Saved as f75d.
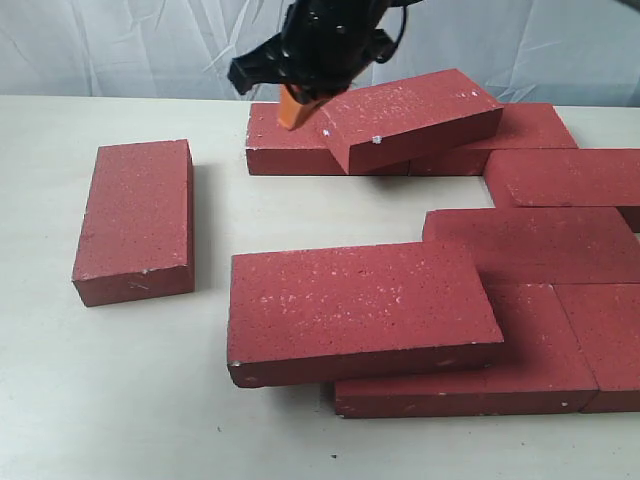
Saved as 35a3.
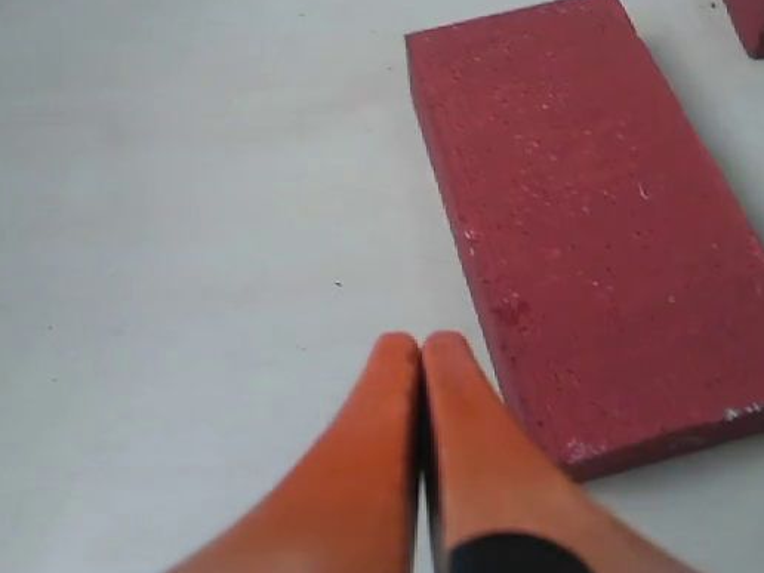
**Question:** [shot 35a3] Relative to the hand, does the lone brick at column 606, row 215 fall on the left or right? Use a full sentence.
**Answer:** The side of the gripper that the lone brick at column 606, row 215 is on is the right.

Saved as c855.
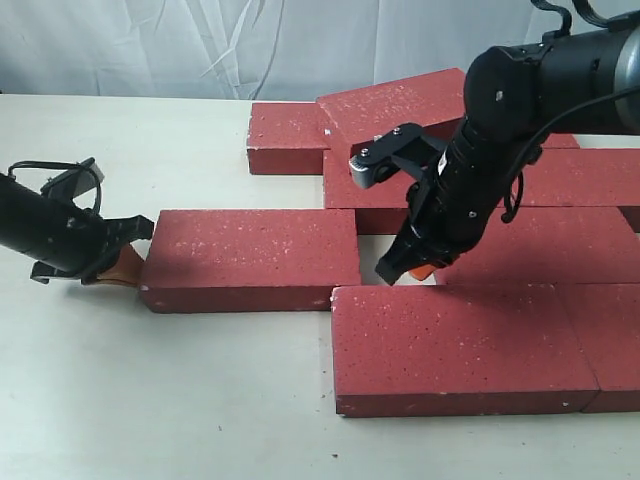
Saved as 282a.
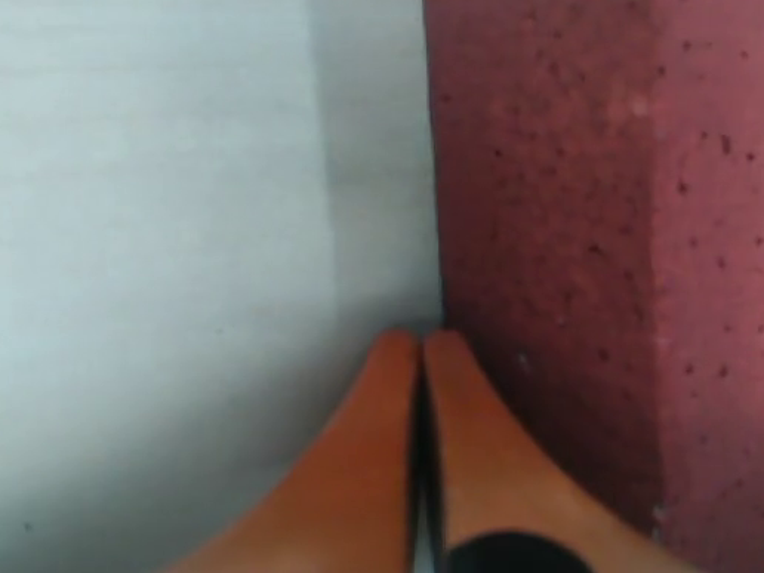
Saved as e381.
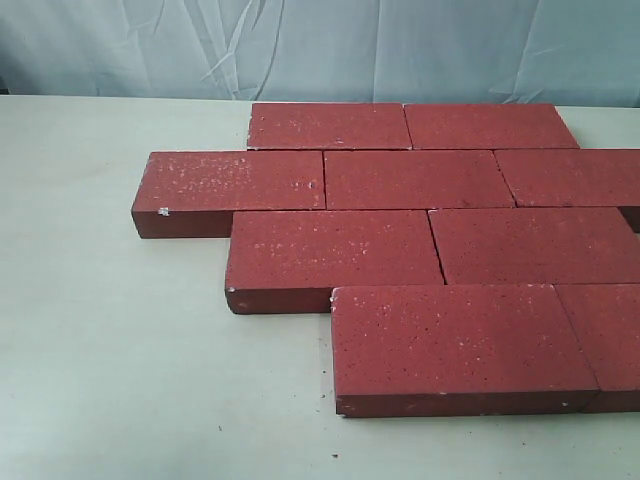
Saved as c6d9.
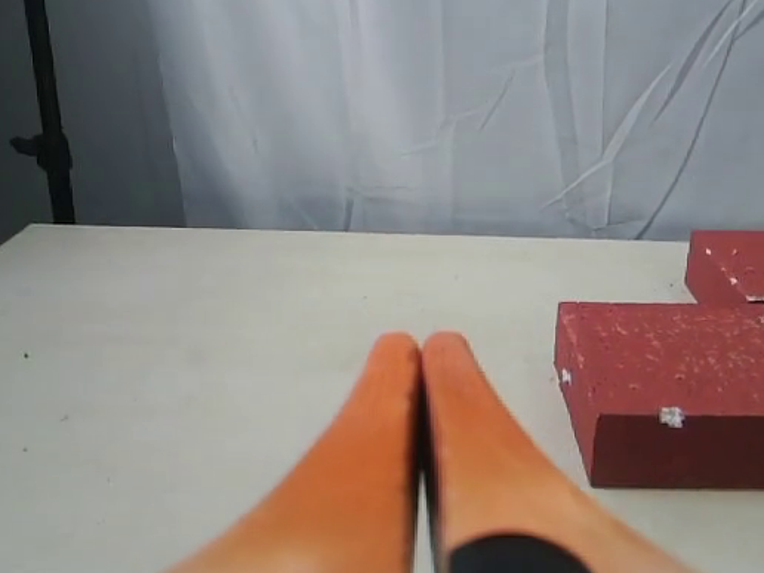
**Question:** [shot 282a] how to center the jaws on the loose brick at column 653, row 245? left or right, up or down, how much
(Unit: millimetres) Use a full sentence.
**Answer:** The alignment correction needed for the loose brick at column 653, row 245 in the end effector's frame is 25 mm to the right and 38 mm up.

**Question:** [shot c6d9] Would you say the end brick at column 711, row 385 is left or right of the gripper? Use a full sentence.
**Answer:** Aligning the TCP with the end brick at column 711, row 385 requires a shift to the right.

